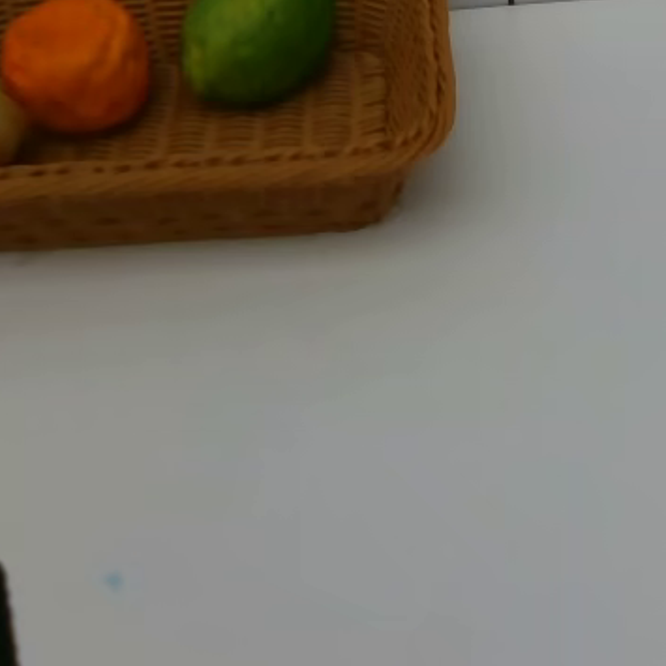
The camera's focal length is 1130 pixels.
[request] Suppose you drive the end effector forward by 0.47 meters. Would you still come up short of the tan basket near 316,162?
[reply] no
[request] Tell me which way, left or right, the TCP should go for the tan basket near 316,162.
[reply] left
